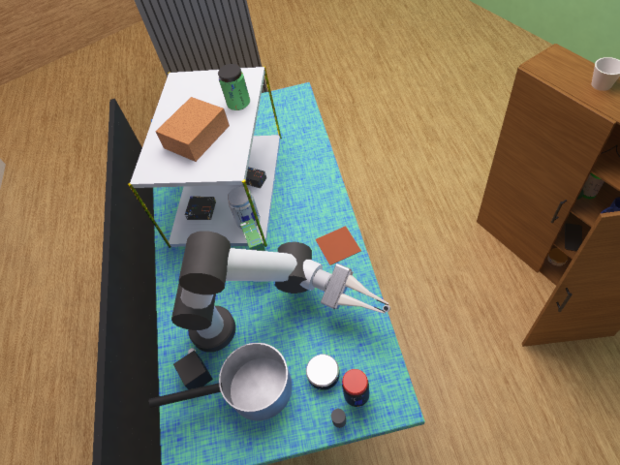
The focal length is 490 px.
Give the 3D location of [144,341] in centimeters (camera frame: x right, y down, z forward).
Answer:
(-52.0, 34.3, 154.5)

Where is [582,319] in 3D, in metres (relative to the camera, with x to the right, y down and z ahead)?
(1.086, 0.345, 1.952)

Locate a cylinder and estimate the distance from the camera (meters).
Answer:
(338,418), 1.166 meters

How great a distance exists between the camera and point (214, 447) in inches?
47.35

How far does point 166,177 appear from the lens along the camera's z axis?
1317 mm

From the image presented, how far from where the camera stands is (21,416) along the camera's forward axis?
223.9 cm

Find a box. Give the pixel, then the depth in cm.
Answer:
[193, 128], 131.8 cm

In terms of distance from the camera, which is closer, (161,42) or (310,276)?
(310,276)

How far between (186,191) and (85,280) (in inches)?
50.96

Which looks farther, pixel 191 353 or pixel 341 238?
pixel 341 238

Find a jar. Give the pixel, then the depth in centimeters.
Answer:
(356, 387), 113.9 centimeters

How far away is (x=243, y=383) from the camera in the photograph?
128.2cm

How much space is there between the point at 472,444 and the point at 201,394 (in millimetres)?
1275

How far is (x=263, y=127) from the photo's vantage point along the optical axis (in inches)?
72.46

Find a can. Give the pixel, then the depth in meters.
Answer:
(323, 372), 1.242 meters

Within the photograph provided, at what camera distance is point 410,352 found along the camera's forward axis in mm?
2197

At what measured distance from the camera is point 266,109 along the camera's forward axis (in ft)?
6.218

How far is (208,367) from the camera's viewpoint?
1.322 meters

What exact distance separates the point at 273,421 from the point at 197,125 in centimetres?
79.6

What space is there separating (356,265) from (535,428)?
1.143 m
